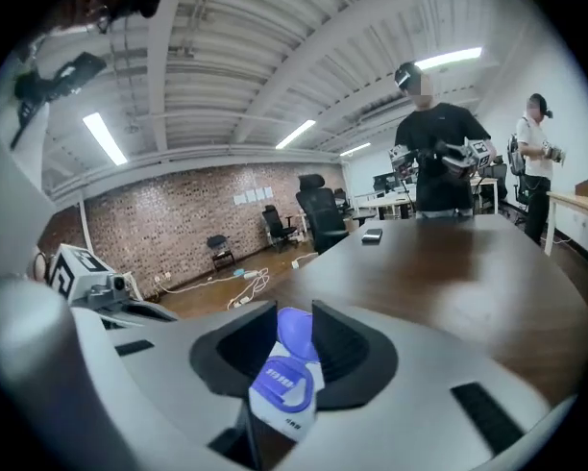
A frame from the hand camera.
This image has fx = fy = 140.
(1) What's the camera depth reading for the spot at pixel (310, 158)?
Solution: about 4.80 m
(2) So how far is the spot at pixel (328, 159) from the spot at pixel (162, 191)?
Solution: about 5.48 m
(3) the spot at pixel (233, 261) vs the spot at pixel (219, 281), which is further away
Solution: the spot at pixel (233, 261)
(4) Is the spot at pixel (162, 191) less than 1 m away from where the picture was taken? (Y/N)
Solution: N
